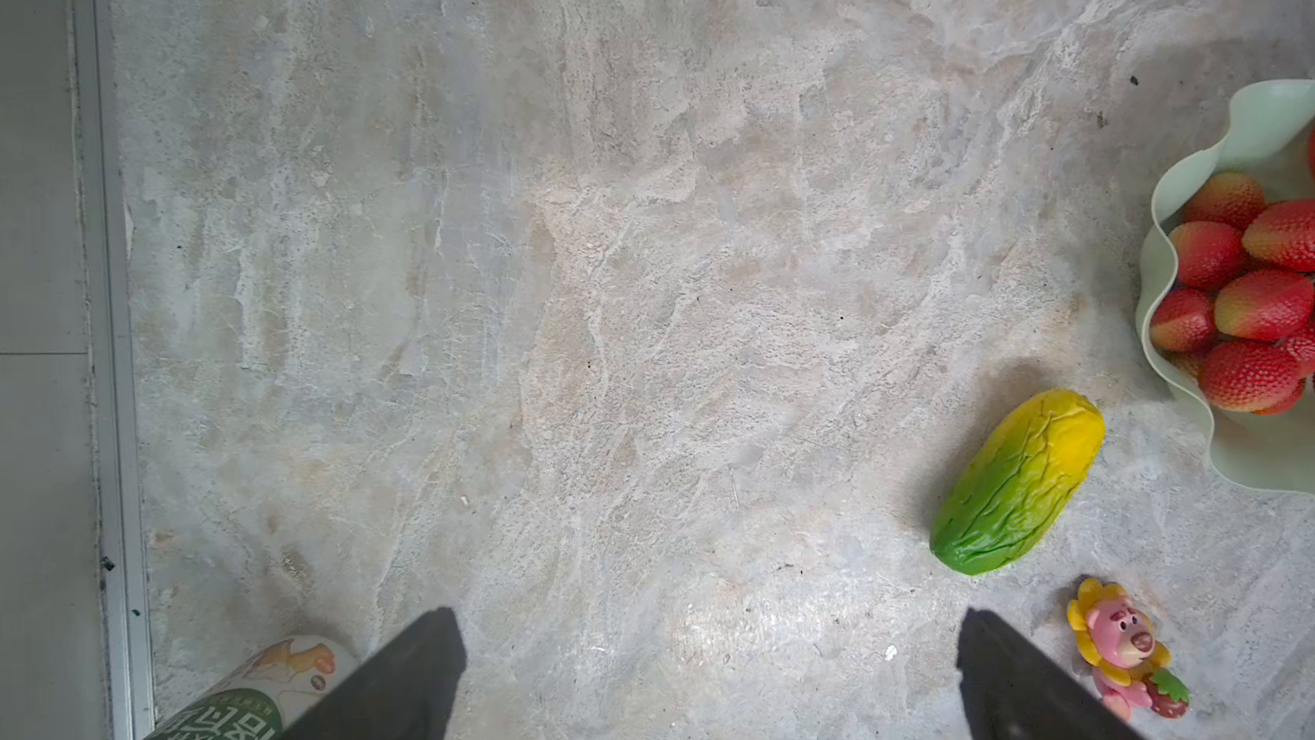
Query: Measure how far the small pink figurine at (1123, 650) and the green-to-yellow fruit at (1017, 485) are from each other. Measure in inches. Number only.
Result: 4.9
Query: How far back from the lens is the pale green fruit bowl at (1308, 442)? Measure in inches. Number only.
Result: 12.7
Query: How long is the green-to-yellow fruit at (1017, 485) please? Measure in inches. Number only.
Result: 4.6
